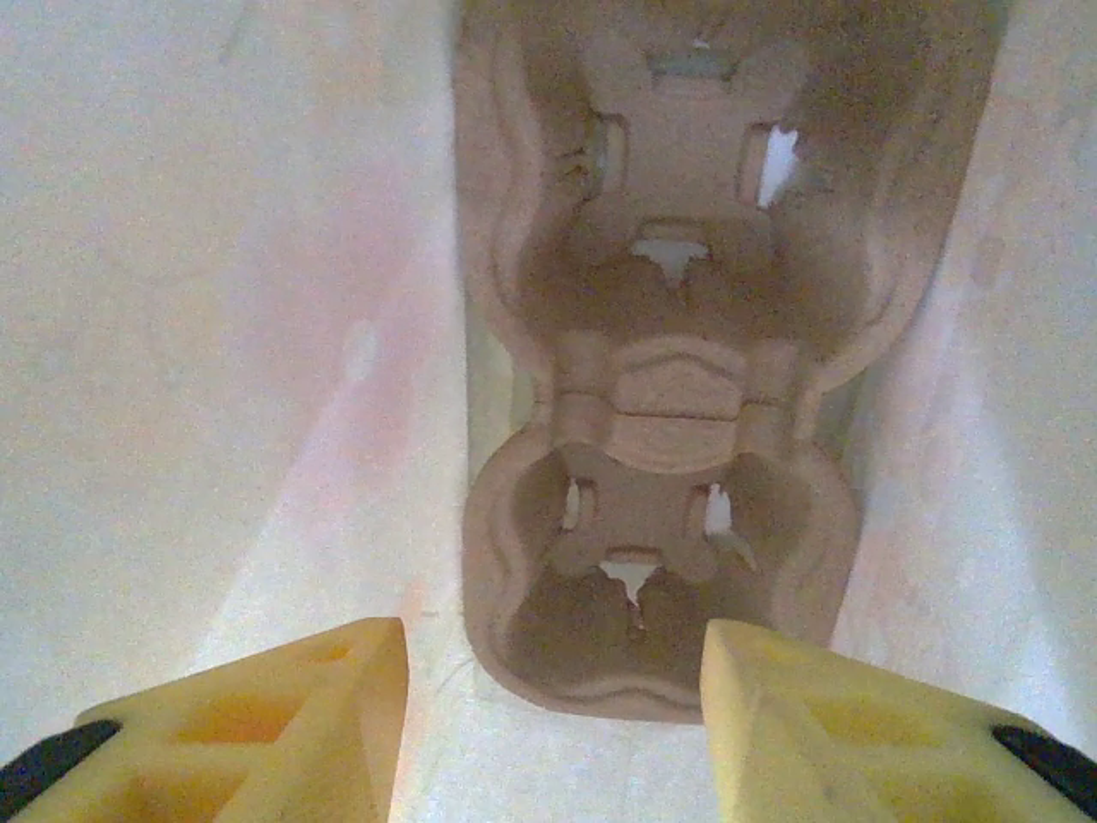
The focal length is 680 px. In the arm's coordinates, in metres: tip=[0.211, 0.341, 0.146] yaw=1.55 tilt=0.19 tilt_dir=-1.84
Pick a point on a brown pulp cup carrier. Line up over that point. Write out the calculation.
Brown pulp cup carrier: at (683, 309)
Where the gripper would land: (615, 415)
Error right in the picture ≈ 0.015 m
Error up in the picture ≈ 0.023 m
Picture right, in the arm's axes = (cos(yaw), sin(yaw)) = (cos(1.55), sin(1.55)) = (0.021, 1.000)
Picture up, in the arm's axes = (-sin(yaw), cos(yaw)) = (-1.000, 0.021)
Move = error right × picture right + error up × picture up = 0.015 × (0.021, 1.000) + 0.023 × (-1.000, 0.021) = (-0.023, 0.015) m
Target = tip + move = (0.211, 0.341) + (-0.023, 0.015) = (0.188, 0.356) m
Distance to move = √((-0.023)² + 0.015²) = 0.027 m
Lined up to begin with (within 0.02 m)? 0.027 ≥ 0.02, so no
